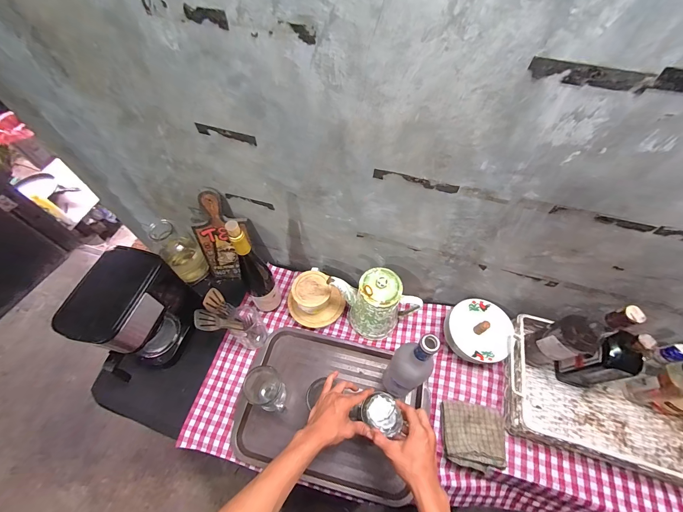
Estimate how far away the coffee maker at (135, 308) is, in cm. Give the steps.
Opposite edges: (66, 297), (185, 345)
Actual size ≈ 29.0 cm
Size in pixels = sqrt((185 - 66)^2 + (345 - 297)^2) = 128 px
Focal length ≈ 300 px
Distance = focal length * actual size / size in pixels = 300 * 29.0 / 128 = 68.0 cm
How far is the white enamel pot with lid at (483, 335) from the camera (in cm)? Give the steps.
Opposite edges: (443, 331), (513, 331)
Actual size ≈ 16.8 cm
Size in pixels = 513 - 443 = 70 px
Distance = focal length * actual size / size in pixels = 300 * 16.8 / 70 = 72.0 cm
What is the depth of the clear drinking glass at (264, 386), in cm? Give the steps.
Opposite edges: (264, 365), (264, 410)
Actual size ≈ 10.0 cm
Size in pixels = 410 - 365 = 45 px
Distance = focal length * actual size / size in pixels = 300 * 10.0 / 45 = 66.7 cm
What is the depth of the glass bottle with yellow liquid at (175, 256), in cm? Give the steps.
Opposite edges: (154, 222), (204, 279)
Actual size ≈ 20.8 cm
Size in pixels = sqrt((204 - 154)^2 + (279 - 222)^2) = 76 px
Distance = focal length * actual size / size in pixels = 300 * 20.8 / 76 = 82.1 cm
